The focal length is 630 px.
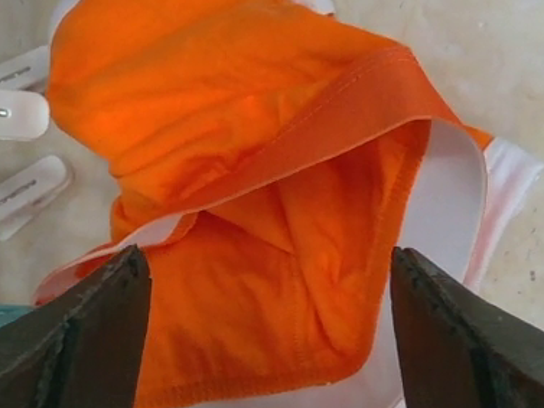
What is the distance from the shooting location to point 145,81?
20.8 cm

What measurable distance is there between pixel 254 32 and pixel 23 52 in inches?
5.85

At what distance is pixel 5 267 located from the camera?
298mm

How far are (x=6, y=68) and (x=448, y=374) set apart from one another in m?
0.254

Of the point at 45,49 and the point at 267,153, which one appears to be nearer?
the point at 267,153

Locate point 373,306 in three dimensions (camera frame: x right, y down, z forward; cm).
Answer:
(3.2, 3.2, 19.7)

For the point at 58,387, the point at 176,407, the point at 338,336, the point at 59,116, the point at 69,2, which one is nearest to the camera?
the point at 58,387

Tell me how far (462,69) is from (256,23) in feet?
0.241

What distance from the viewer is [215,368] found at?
0.190 meters

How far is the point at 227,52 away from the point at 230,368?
0.322 feet

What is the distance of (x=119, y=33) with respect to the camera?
22.3 centimetres

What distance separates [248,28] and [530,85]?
0.094 meters

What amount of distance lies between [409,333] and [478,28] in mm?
125

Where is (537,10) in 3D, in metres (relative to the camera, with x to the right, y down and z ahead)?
(0.087, -0.064, 0.203)

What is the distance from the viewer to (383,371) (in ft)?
0.629

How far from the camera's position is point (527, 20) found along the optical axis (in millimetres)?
204

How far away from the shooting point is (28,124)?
187mm

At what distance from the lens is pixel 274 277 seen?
205mm

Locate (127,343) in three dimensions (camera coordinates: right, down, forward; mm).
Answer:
(-30, 29, 129)

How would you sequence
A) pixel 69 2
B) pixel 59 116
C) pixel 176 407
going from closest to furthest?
pixel 176 407, pixel 59 116, pixel 69 2

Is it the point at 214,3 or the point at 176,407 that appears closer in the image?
the point at 176,407

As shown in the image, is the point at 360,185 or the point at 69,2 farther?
the point at 69,2

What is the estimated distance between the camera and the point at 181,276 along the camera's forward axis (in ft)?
0.664
